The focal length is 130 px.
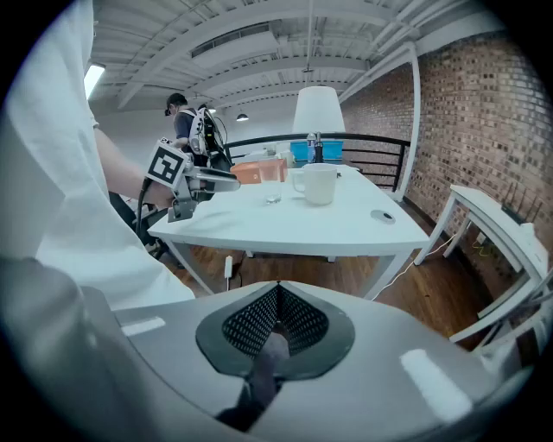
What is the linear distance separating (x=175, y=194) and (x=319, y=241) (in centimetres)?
30.0

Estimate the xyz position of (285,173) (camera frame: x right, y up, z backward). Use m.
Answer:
(0.036, 0.203, -0.580)

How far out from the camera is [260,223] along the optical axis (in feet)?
1.025

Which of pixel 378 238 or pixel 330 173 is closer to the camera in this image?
pixel 378 238

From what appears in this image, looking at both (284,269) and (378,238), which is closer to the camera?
(378,238)

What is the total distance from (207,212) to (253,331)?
394 mm

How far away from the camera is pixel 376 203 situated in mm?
334

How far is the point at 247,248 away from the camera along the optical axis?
0.906 feet

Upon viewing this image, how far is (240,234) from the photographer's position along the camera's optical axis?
28.4 centimetres

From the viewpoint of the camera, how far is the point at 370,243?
219 millimetres

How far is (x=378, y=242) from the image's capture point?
21.7 centimetres

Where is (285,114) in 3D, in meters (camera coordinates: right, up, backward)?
(0.338, 4.450, -4.730)

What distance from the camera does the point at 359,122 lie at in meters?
2.902

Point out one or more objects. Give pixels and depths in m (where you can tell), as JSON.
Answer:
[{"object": "cream mug", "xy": [319, 184], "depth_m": 0.324}, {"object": "clear glass", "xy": [272, 192]}]

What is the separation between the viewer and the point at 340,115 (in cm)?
38.9

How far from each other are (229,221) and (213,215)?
3.04 inches

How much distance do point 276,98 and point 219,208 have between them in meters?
6.434

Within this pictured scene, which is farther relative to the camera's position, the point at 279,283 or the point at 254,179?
the point at 254,179
